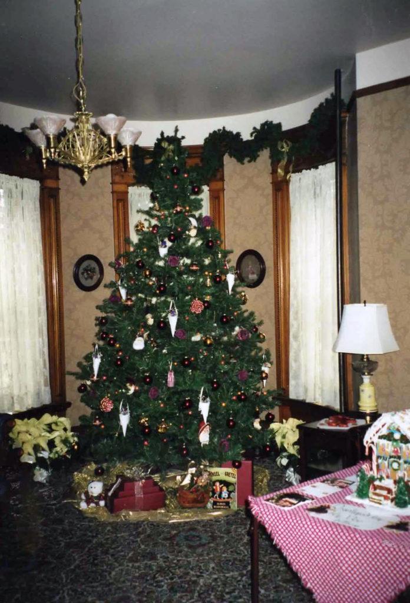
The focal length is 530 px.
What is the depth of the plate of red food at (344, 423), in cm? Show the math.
Edge pixels: (318, 422), (366, 422)
Physical size ≈ 37.4 cm
Size in pixels = 366 - 318 = 48 px
Depth = focal length * physical size / size in pixels = 530 * 37.4 / 48 = 413.0 cm
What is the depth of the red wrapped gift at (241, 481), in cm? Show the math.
Edge pixels: (227, 461), (244, 506)
Physical size ≈ 39.1 cm
Size in pixels = sqrt((244 - 227)^2 + (506 - 461)^2) = 48 px
Depth = focal length * physical size / size in pixels = 530 * 39.1 / 48 = 431.7 cm
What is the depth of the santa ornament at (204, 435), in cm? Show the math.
Edge pixels: (203, 422), (202, 446)
Physical size ≈ 18.6 cm
Size in pixels = sqrt((203 - 202)^2 + (446 - 422)^2) = 24 px
Depth = focal length * physical size / size in pixels = 530 * 18.6 / 24 = 410.8 cm
